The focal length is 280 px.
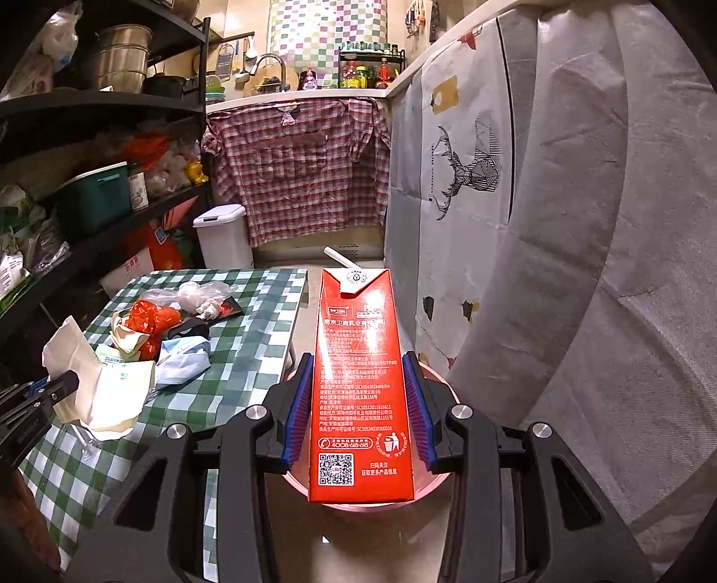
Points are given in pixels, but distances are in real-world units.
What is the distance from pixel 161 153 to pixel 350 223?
0.881m

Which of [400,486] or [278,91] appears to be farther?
[278,91]

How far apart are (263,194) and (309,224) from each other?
253 mm

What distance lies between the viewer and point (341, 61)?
1233 mm

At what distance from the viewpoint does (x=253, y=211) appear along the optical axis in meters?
1.112

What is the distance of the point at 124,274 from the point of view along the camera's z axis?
0.580 meters

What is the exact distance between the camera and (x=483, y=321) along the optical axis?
0.986ft

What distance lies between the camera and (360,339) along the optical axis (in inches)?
4.81

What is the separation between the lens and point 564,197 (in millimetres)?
187

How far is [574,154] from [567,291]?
5.14 inches

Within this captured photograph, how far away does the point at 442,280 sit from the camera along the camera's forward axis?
53.8cm

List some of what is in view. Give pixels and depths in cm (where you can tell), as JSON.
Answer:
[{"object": "blue face mask", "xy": [184, 359], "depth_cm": 30.6}, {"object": "white straw", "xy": [337, 257]}, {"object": "red milk carton", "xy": [359, 386], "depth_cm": 10.7}]

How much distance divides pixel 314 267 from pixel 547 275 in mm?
1180

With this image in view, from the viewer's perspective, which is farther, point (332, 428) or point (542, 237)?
point (542, 237)

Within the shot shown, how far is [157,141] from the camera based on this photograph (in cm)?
65.9

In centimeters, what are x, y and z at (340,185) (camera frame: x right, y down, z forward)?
(-7.7, -47.0, 113.2)

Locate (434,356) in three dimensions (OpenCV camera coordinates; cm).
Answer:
(17.6, 14.3, 60.6)

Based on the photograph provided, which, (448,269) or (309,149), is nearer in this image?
(448,269)
